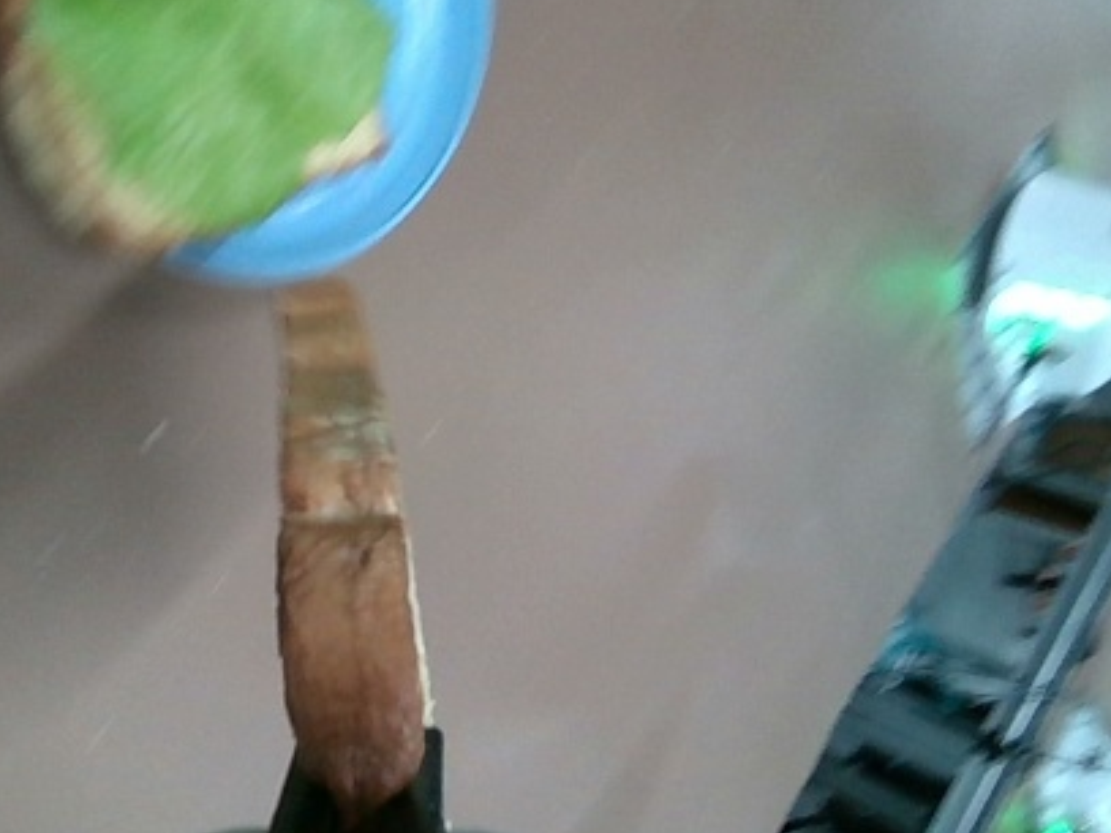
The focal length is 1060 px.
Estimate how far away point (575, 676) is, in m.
0.615
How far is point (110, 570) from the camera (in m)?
0.412
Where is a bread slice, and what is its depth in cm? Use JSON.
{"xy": [349, 608], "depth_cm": 13.8}
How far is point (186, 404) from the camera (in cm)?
41.6
